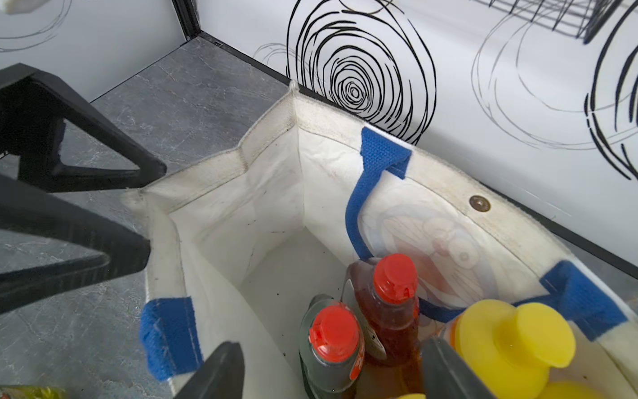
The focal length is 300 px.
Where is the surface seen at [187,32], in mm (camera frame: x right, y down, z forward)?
(-309, -369, 706)

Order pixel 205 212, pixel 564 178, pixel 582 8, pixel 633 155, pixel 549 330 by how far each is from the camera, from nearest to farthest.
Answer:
1. pixel 549 330
2. pixel 205 212
3. pixel 582 8
4. pixel 633 155
5. pixel 564 178

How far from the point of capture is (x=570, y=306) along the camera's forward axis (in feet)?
0.55

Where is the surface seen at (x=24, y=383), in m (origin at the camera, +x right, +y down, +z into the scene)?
(-0.320, 0.186, 0.355)

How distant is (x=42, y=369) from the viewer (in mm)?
360

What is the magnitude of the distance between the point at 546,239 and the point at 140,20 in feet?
2.52

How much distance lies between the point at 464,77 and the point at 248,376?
0.43 metres

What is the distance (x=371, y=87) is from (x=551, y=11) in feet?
0.90

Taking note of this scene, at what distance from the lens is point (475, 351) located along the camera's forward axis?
181 millimetres

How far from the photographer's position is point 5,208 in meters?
0.11

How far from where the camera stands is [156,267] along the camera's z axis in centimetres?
17.5

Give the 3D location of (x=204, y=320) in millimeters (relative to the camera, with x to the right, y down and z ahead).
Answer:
(-72, 71, 199)

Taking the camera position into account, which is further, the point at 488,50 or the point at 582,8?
the point at 488,50

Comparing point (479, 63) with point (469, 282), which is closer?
point (469, 282)

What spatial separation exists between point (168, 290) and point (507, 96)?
0.45 metres

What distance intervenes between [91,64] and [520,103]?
2.480 ft

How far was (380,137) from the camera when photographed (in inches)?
8.38

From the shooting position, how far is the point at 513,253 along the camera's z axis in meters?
0.20

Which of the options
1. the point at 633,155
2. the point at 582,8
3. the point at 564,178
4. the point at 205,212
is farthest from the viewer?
the point at 564,178

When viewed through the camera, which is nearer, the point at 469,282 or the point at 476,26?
the point at 469,282

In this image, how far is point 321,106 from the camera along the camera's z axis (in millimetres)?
233

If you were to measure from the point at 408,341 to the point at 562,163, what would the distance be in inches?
13.73

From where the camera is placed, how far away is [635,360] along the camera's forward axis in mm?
154
